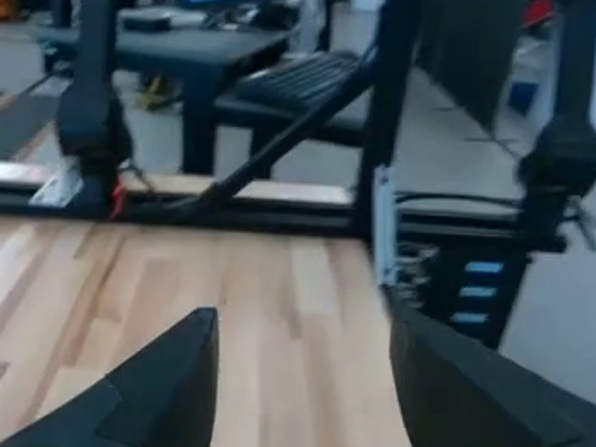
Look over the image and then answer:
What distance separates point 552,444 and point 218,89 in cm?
108.6

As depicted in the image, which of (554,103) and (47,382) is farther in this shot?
(554,103)

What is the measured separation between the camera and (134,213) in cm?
72.2

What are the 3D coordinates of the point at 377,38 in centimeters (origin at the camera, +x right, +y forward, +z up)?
(8.9, 64.4, 21.1)

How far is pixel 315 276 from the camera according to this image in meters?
0.66

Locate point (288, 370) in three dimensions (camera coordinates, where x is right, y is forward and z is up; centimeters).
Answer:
(-1.0, 50.9, -13.6)

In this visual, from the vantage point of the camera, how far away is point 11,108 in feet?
11.96

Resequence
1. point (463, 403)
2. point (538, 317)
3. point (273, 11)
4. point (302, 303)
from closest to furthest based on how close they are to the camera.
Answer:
1. point (463, 403)
2. point (302, 303)
3. point (273, 11)
4. point (538, 317)

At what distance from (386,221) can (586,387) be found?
1.53 metres

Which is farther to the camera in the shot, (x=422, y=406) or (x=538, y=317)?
(x=538, y=317)

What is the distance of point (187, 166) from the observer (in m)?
1.17

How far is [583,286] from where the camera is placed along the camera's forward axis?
8.054 feet

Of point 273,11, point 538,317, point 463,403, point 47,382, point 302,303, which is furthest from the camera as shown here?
point 538,317

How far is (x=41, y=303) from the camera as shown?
553mm

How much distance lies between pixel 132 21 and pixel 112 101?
61.8cm

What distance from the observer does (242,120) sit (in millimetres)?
1082

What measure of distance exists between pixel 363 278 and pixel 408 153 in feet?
9.96

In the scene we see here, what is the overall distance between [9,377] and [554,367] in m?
1.90

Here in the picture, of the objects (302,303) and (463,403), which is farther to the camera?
(302,303)

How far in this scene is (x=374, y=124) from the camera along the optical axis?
2.258 ft

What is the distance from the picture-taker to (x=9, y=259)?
0.62 m

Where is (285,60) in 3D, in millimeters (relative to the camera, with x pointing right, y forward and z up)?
(-34, 1346, 392)

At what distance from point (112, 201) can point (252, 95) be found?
1.453 feet
